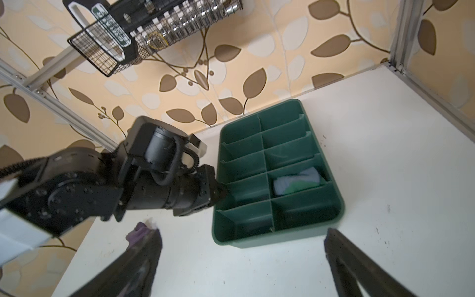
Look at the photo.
Estimate the left/right move needed to align the gripper with the green divided organizer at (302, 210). Give it in m. Roughly is fine. Leave out the unit. Use signs: + is right. 0.12
How far away along the pointing direction is the green divided organizer from the gripper fingertips in m? Roughly is fine. Leave out the unit. 0.18
